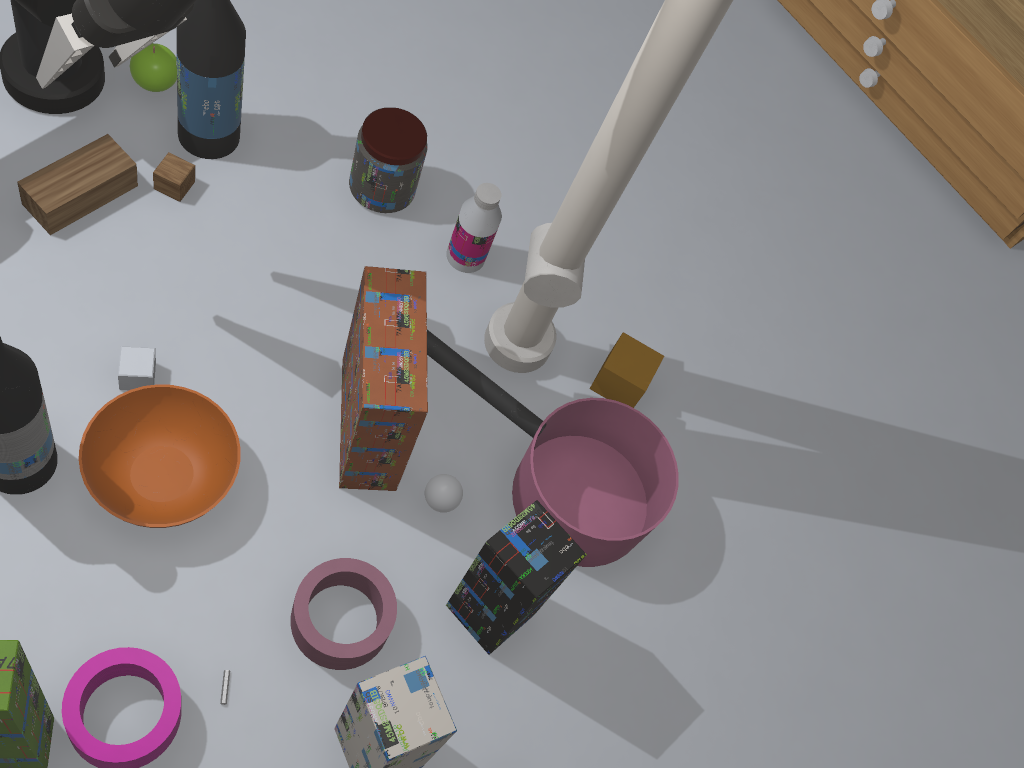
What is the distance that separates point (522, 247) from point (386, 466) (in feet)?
1.305

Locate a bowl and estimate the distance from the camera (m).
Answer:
(159, 456), 1.287 m

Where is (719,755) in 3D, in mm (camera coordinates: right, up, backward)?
(224, -401, -1286)

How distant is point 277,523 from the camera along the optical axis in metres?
1.288

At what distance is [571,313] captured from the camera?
4.932 feet

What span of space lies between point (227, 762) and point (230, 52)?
759 millimetres

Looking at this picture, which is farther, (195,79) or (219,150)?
(219,150)

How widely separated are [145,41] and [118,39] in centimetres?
9.9

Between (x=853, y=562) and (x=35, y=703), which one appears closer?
(x=35, y=703)

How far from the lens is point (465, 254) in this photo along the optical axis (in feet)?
4.789

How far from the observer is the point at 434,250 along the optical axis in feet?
4.915

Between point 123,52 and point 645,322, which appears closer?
point 123,52

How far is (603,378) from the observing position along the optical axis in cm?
142.7

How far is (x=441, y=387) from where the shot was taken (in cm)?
141.1

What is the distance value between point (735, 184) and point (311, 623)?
86.9cm

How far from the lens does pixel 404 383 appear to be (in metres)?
1.168

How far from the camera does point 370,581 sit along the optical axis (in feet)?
4.053

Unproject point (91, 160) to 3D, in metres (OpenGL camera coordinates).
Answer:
(-0.490, 0.261, -1.389)

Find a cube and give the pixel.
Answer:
[136,367]
